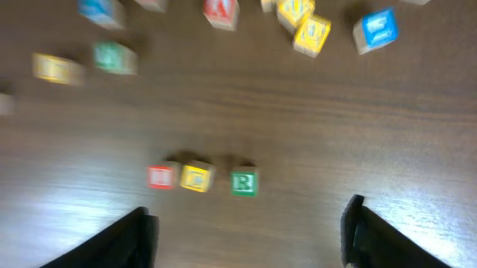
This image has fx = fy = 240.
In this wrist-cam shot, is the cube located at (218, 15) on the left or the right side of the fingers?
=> To grasp the cube located at (218, 15), the jaws have to slide left.
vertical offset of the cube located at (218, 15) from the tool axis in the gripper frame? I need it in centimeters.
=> The up/down move of the end effector in its own frame that lines it up with the cube located at (218, 15) is 8.0cm up.
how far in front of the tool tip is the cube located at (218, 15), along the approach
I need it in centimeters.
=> To be level with the cube located at (218, 15), the gripper must still advance 24.2cm.
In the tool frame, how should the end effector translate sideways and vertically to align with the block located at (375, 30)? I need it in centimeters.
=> The sideways and vertical offset from the gripper's axis to the block located at (375, 30) is 14.9cm right and 6.4cm up.
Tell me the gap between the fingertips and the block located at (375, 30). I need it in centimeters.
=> The block located at (375, 30) lies roughly 26.6cm from the fingertips.
